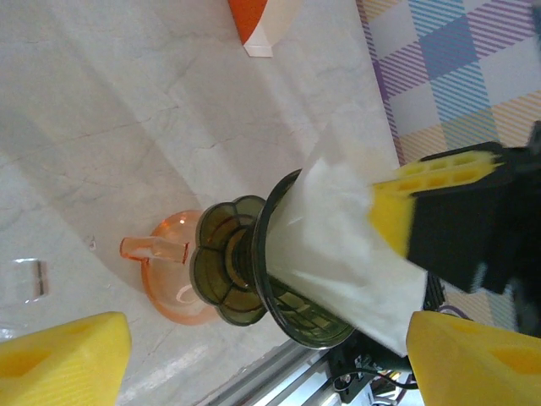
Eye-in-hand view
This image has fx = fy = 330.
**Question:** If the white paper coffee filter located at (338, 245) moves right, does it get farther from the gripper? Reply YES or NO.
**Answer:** YES

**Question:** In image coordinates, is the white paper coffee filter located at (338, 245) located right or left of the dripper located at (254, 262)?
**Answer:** right

